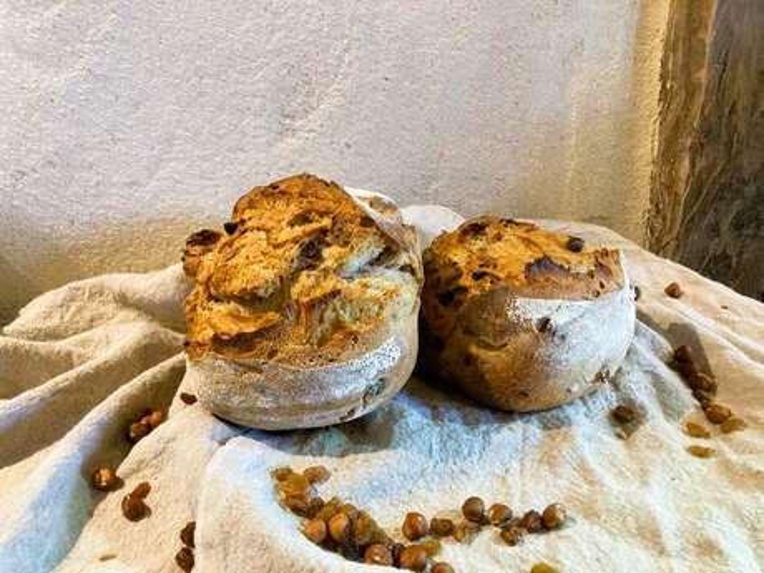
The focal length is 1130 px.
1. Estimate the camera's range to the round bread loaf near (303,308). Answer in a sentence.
The depth is 71.3 cm.
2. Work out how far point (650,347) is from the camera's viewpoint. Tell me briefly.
About 86.4 cm from the camera.
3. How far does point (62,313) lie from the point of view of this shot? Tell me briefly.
Roughly 89.2 cm from the viewpoint.
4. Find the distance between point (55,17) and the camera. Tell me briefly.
Roughly 87.8 cm from the viewpoint.
